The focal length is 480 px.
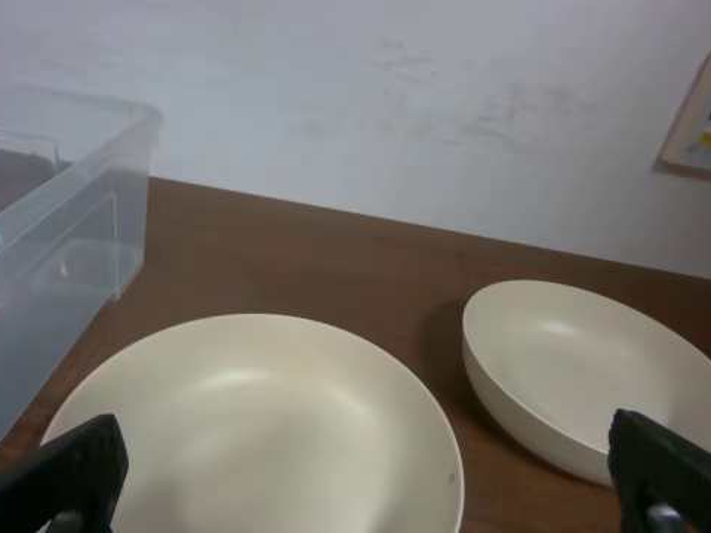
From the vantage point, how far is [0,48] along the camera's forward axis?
1.836ft

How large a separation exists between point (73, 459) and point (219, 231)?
1.518 feet

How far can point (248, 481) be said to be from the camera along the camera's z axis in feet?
0.895

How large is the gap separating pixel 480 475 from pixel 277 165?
436 millimetres

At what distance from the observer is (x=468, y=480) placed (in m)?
0.299

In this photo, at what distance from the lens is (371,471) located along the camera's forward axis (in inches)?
11.45

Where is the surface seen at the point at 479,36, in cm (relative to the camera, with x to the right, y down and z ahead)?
(13.3, -24.9, 51.5)

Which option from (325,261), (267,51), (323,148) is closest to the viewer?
(325,261)

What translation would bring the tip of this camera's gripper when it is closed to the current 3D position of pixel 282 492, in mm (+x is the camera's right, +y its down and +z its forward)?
(-41, 93, 176)

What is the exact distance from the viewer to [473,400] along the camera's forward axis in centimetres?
36.2

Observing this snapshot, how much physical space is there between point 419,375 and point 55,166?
35.6 cm

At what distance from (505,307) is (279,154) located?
33.6cm

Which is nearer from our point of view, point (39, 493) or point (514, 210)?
point (39, 493)

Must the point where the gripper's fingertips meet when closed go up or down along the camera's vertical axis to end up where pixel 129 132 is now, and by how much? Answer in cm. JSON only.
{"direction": "up", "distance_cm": 12.7}

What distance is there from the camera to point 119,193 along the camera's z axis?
33.0cm

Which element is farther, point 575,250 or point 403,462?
point 575,250

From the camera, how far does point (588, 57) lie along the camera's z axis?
516 millimetres

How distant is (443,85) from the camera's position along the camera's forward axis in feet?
1.780

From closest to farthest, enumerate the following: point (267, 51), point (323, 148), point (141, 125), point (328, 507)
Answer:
point (328, 507), point (141, 125), point (267, 51), point (323, 148)

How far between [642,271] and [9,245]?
67.1 cm

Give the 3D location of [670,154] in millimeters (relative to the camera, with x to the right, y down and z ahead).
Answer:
(366, -130, 554)

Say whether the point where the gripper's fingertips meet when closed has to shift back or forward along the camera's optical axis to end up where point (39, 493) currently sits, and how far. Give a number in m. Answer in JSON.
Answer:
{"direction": "back", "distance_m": 0.023}

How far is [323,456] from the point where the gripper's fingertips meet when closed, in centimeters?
21.8

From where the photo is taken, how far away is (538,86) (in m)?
0.535

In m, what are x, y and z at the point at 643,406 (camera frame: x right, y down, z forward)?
(0.231, 0.112, 0.383)

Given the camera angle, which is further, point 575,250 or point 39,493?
point 575,250

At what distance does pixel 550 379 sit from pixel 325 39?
1.374ft
